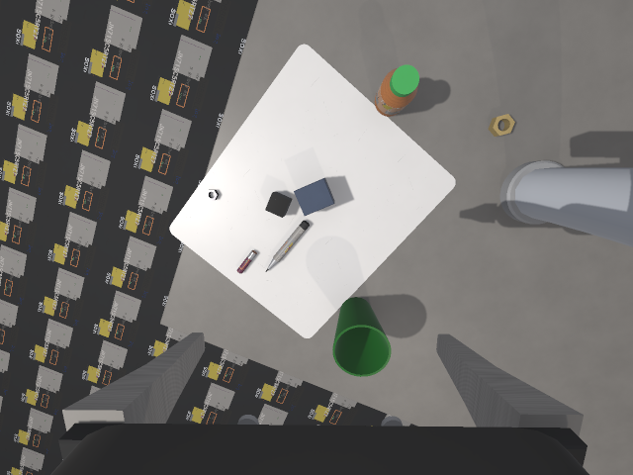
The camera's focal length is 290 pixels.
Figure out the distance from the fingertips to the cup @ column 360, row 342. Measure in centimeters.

35.3 centimeters

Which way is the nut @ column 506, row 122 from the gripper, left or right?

Right

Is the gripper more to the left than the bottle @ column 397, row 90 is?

Yes

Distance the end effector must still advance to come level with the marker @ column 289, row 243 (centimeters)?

33.4 centimeters

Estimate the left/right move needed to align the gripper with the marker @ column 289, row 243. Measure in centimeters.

Left by 4.9 centimeters

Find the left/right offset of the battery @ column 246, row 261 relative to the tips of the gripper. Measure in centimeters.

Left by 11.9 centimeters

